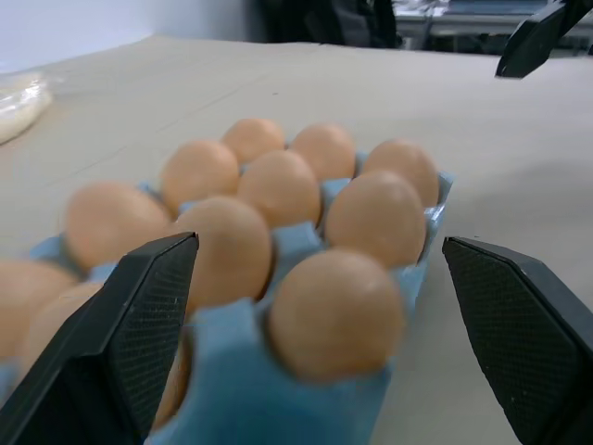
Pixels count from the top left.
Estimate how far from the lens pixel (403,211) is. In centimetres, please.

14.9 cm

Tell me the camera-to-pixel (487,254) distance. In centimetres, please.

8.3 cm

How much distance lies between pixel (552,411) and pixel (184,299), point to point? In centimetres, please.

8.1 cm

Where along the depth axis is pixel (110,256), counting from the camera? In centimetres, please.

14.8 cm

